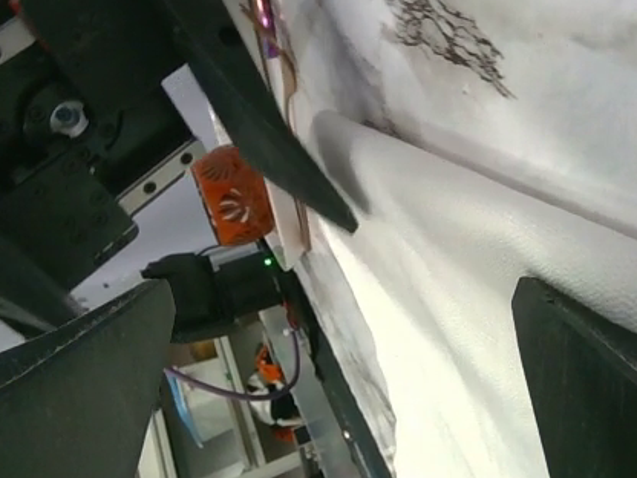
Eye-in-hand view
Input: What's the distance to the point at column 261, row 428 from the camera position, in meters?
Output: about 2.386 m
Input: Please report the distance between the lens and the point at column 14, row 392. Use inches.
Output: about 3.4 in
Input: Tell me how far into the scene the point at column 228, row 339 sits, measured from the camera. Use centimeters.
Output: about 269.0 cm
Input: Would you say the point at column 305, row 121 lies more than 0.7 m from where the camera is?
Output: no
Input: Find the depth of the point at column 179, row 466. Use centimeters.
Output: about 246.4 cm
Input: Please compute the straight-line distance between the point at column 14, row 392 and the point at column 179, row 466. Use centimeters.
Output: about 258.3 cm
